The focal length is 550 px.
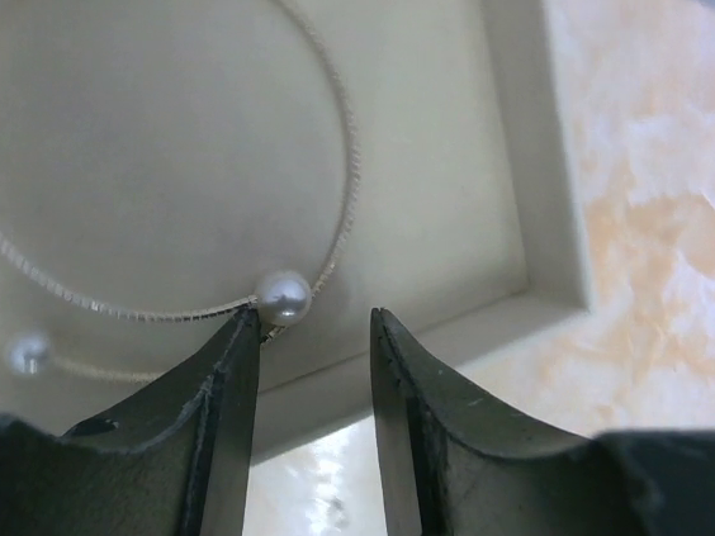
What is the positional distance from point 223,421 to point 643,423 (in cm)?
19.1

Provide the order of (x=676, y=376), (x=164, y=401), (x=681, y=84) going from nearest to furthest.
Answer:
(x=164, y=401) < (x=681, y=84) < (x=676, y=376)

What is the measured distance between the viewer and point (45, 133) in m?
0.12

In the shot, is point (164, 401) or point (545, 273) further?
point (545, 273)

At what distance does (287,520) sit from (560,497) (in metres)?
0.14

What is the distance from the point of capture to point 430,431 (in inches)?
2.93

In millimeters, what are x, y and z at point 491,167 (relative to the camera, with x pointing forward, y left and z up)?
(173, -41, 31)

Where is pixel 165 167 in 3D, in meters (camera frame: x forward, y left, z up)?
(0.134, 0.049, 0.025)

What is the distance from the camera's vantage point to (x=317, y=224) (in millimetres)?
153

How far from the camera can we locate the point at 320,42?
0.14 meters

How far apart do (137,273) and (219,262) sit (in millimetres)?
21

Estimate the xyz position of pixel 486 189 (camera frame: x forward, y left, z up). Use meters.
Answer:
(0.173, -0.040, 0.025)

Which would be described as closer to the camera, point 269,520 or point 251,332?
point 251,332

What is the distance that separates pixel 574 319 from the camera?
0.18m

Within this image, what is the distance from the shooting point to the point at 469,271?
17.6cm

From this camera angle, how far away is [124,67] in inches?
4.97

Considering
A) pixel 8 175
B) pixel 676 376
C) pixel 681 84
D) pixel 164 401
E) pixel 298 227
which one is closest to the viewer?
pixel 164 401

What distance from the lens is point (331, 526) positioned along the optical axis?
0.17 meters

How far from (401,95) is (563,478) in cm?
13.1

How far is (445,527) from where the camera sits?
0.06 m

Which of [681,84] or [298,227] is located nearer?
[298,227]

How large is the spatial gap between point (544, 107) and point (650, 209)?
6.5cm

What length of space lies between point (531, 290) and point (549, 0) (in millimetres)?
90
